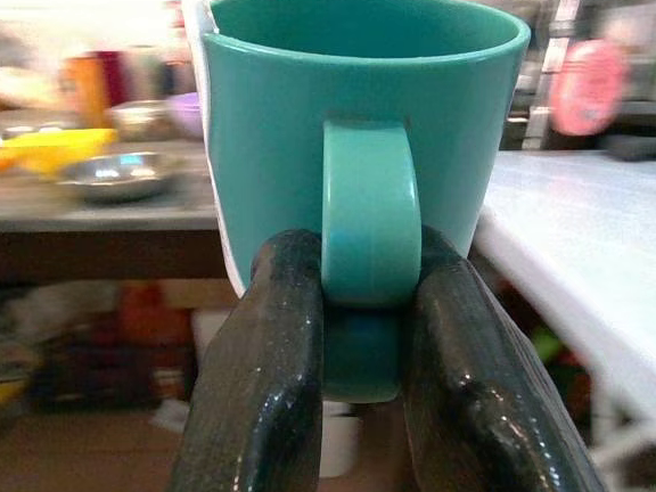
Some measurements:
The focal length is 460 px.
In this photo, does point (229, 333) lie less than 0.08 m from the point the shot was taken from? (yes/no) yes
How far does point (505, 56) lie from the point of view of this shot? I'd say 0.093 m.
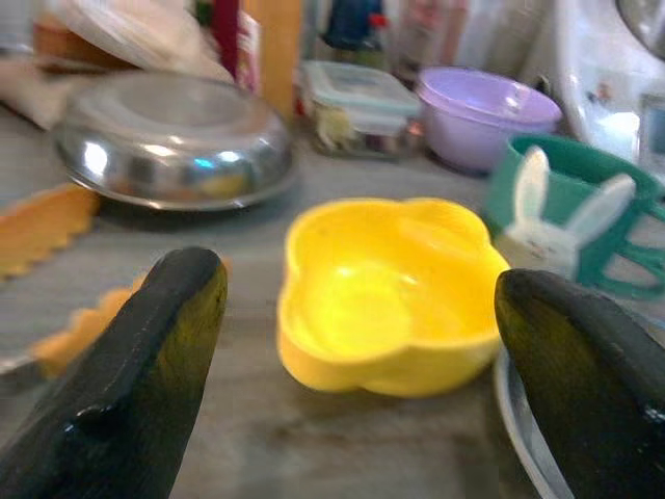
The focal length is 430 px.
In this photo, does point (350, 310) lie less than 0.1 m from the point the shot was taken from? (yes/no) no
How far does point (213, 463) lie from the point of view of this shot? I'd say 0.157 m.
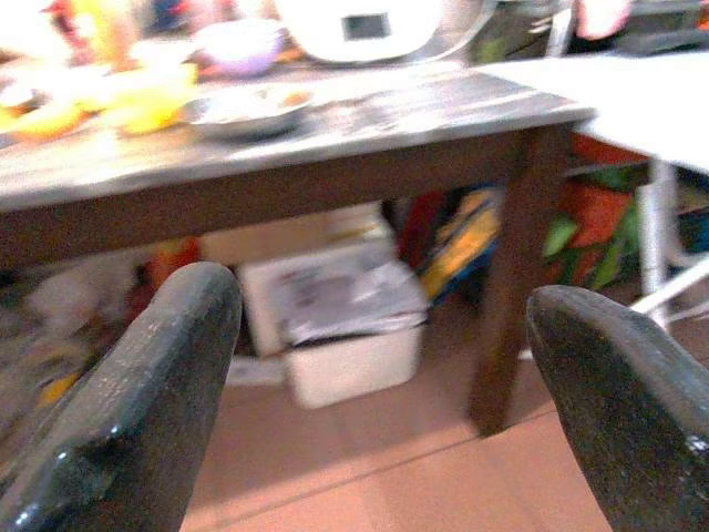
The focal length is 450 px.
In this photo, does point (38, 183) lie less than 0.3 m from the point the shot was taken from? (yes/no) no
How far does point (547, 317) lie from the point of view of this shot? I'd say 0.096 m.
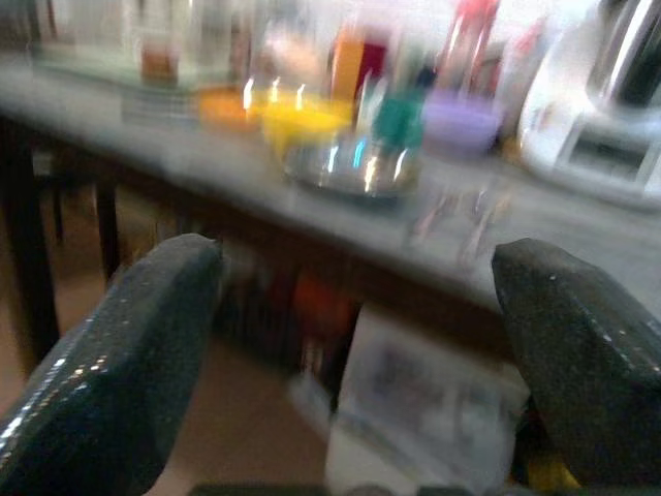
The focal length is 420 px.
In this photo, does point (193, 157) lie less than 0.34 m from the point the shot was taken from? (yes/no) no
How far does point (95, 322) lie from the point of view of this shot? I'd say 0.063 m.
